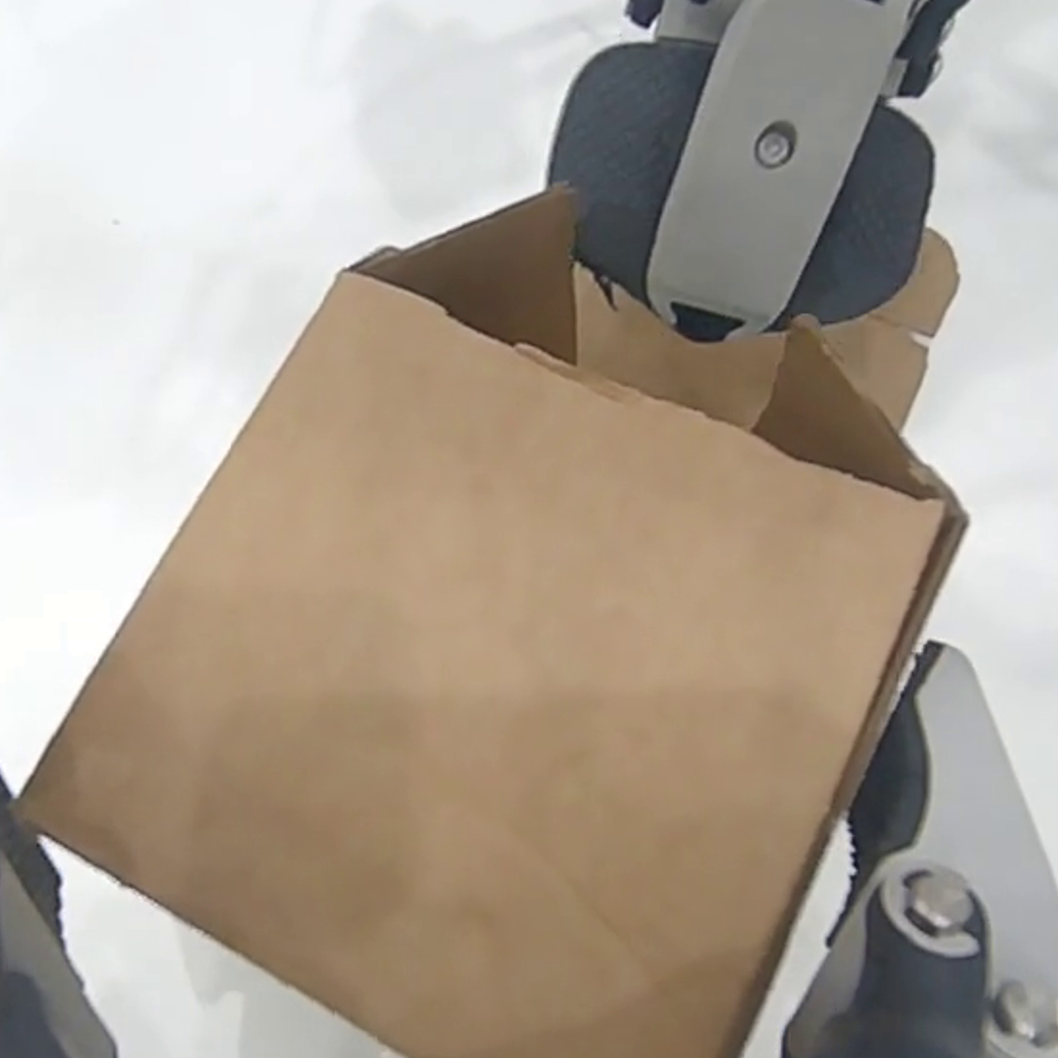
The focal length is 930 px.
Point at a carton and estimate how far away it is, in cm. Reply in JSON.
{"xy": [493, 699], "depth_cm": 9.9}
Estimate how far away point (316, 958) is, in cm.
9.1
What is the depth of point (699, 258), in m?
0.13
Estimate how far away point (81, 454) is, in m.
0.21
